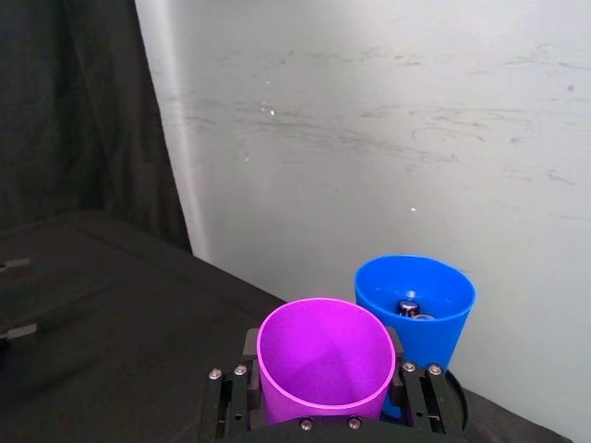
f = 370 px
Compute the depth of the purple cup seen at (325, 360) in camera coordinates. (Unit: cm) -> Maybe 16.8 centimetres.
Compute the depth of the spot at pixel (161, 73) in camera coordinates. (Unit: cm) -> Maybe 89.8 centimetres.
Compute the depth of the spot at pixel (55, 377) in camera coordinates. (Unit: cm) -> Maybe 36.1 centimetres.
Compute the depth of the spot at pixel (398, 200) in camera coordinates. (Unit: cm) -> Maybe 64.4 centimetres.
